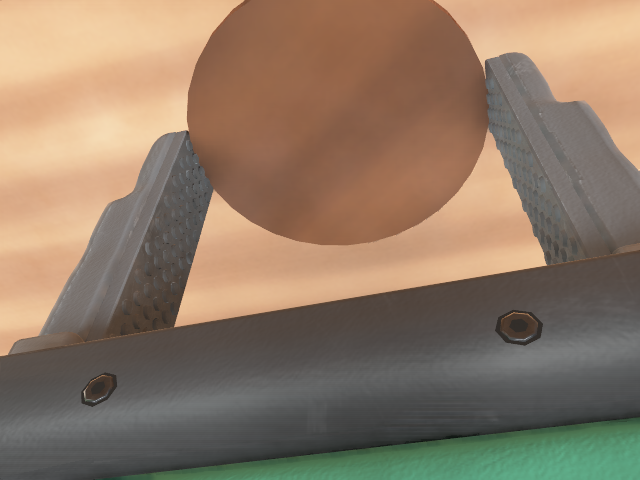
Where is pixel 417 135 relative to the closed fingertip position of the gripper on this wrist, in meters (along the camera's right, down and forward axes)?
(0.021, 0.003, -0.003)

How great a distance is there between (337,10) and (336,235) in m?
0.068

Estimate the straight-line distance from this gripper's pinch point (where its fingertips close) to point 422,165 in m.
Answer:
0.026

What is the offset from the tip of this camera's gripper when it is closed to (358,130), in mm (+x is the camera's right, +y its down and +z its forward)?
(6, 1, -3)

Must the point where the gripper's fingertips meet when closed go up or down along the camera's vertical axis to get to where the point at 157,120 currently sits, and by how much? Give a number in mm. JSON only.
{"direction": "up", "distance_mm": 20}

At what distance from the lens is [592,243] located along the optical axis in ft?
0.270

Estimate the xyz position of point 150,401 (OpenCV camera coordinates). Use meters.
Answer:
(-0.020, 0.019, 0.064)

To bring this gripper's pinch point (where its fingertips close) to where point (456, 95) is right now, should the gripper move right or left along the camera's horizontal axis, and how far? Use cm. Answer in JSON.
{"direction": "right", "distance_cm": 3.0}

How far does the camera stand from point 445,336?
60 millimetres

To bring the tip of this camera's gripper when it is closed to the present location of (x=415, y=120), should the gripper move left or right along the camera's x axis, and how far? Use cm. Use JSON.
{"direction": "right", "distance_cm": 2.0}

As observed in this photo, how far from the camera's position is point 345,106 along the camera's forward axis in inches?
5.58

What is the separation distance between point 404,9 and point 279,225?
0.236ft

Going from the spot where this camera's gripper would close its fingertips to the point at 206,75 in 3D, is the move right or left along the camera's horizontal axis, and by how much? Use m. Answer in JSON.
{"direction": "left", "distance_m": 0.033}

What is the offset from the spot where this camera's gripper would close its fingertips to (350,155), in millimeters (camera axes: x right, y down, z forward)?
(4, 7, 2)

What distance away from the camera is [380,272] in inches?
11.23

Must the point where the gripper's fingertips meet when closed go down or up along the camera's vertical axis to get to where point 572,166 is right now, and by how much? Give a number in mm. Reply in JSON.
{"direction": "down", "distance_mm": 18}

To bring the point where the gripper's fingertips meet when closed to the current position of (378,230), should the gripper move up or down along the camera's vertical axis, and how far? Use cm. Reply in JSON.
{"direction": "down", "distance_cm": 2.8}

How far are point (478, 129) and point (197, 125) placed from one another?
0.075 meters

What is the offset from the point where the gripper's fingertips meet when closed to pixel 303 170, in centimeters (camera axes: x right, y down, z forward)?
(-0.9, 1.1, 0.5)

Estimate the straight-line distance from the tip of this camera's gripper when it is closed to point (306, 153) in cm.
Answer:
1.1
